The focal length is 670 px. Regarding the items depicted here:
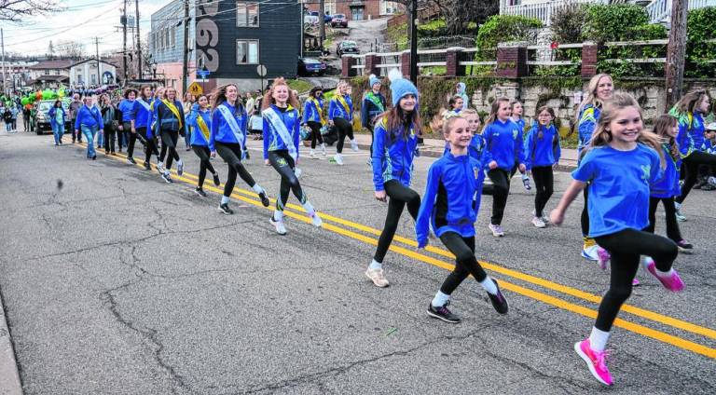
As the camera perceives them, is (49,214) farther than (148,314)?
Yes

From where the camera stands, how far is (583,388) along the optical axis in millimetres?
3916

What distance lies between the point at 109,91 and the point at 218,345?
43.9 metres

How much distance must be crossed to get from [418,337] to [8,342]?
288 cm

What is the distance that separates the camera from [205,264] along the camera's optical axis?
6895 millimetres

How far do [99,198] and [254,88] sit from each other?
3968cm

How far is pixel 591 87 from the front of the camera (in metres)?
7.44

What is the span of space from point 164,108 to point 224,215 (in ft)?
14.4

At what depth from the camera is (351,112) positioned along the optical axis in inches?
650

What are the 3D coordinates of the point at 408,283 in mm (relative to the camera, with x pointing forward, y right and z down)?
(6121, 465, 790)

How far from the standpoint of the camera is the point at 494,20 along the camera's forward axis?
77.6 ft

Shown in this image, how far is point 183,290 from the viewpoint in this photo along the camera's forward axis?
19.7 ft

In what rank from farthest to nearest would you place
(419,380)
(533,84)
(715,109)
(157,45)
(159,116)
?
(157,45) > (533,84) > (715,109) > (159,116) > (419,380)

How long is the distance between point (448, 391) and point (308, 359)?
1.01 meters

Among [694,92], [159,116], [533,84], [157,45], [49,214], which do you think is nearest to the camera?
[694,92]

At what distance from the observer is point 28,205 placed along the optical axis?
10898 millimetres

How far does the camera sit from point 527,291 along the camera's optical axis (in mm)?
5816

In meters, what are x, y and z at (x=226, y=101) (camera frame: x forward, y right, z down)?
(9.86, -1.95, -1.42)

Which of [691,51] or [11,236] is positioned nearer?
[11,236]

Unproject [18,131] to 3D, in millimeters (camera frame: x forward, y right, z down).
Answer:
(38562, -19606, -3792)

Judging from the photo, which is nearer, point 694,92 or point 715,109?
point 694,92

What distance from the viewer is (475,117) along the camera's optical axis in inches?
237

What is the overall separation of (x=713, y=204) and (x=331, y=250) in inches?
257
